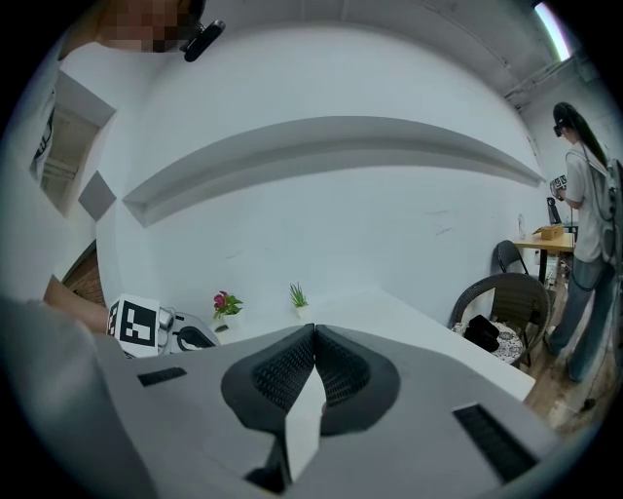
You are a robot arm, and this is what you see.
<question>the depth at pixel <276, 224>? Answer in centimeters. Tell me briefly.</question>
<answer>61.0 centimetres or so.</answer>
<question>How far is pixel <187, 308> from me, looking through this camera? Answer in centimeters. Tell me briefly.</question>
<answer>Close to 61.3 centimetres.</answer>
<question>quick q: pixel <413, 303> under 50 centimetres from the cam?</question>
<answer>no</answer>
